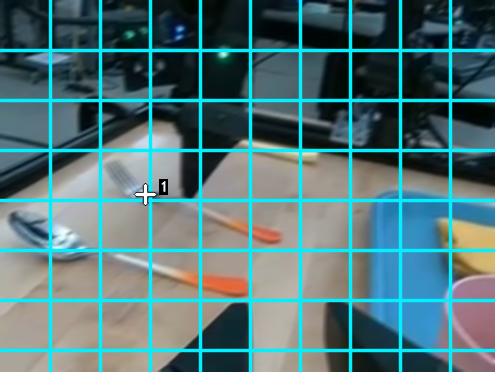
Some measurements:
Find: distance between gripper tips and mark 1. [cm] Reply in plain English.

The fingertips are 42.4 cm from mark 1.

